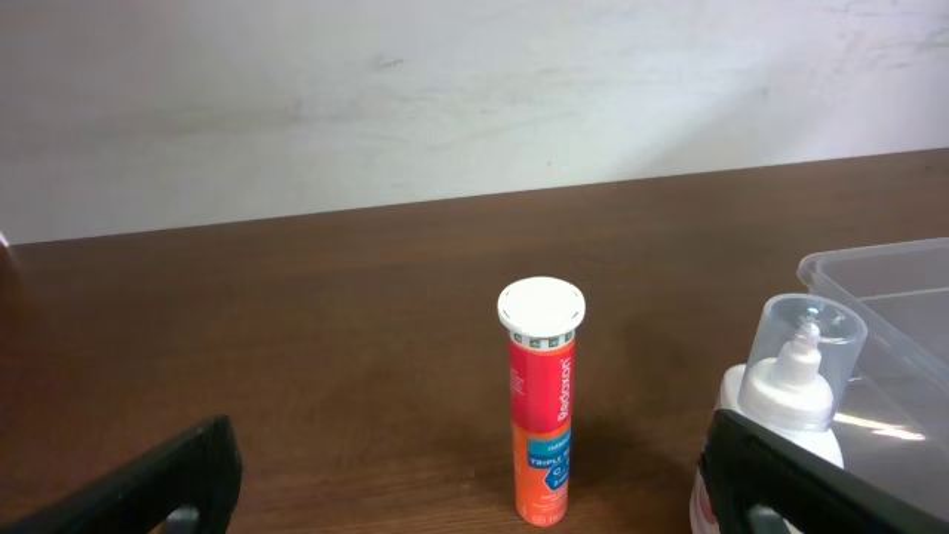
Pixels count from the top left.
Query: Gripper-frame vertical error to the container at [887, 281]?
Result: down 52 millimeters
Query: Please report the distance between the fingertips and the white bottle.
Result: 151 millimeters
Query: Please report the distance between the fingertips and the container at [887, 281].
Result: 289 millimeters
